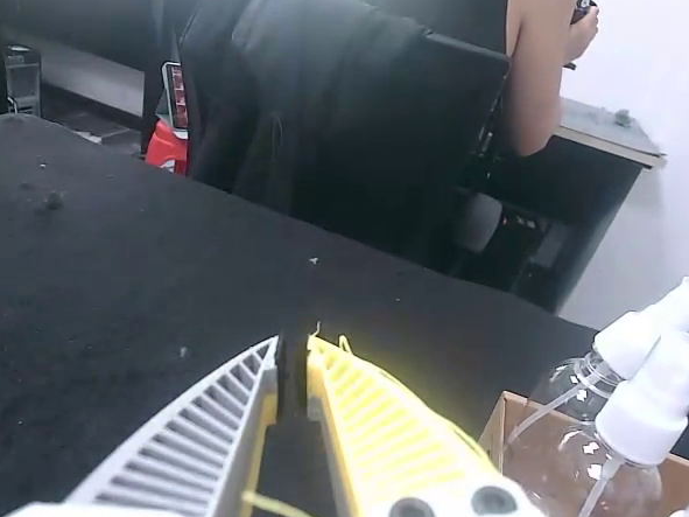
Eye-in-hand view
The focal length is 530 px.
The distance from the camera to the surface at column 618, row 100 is 140.9 centimeters.
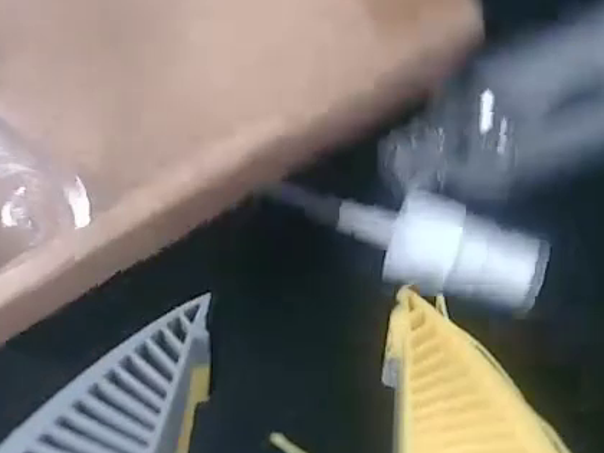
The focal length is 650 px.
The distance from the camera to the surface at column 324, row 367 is 20.1 centimeters.
